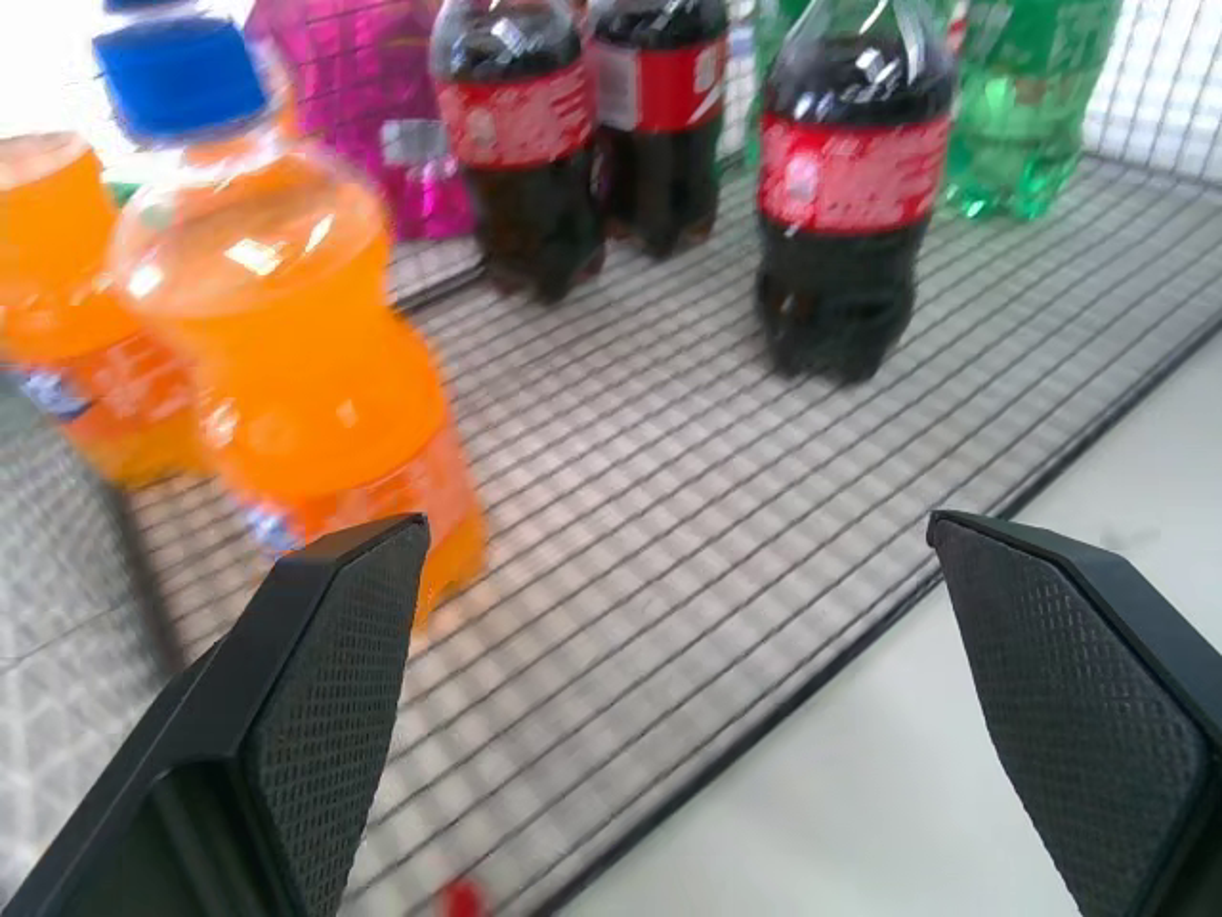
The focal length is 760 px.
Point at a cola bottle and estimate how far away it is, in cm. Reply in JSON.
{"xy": [860, 90], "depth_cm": 22.0}
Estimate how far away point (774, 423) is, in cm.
27.9
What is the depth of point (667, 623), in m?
0.223
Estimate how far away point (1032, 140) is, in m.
0.336
